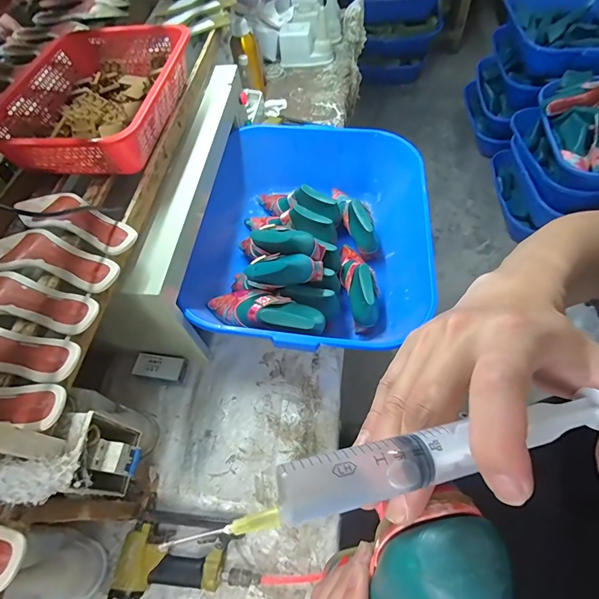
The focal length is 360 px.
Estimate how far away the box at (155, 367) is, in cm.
78.6
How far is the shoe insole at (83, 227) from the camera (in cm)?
56.7
